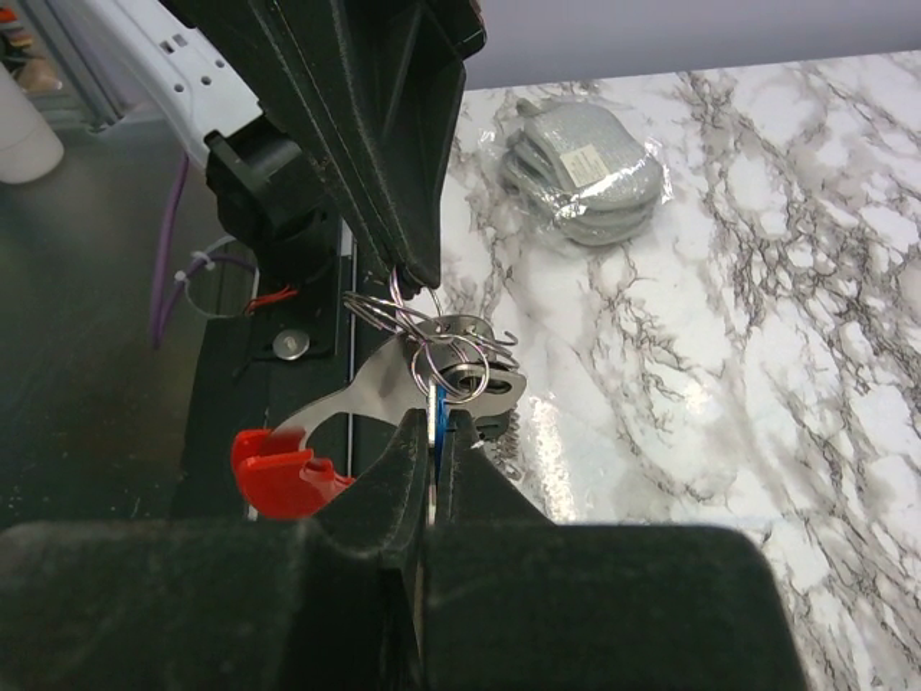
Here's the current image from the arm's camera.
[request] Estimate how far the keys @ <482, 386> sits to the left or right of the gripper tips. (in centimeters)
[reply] Right: 1.1 centimeters.
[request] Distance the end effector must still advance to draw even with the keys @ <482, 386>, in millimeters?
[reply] 9 millimeters.
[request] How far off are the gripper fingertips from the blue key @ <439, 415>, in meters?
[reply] 0.013 meters.
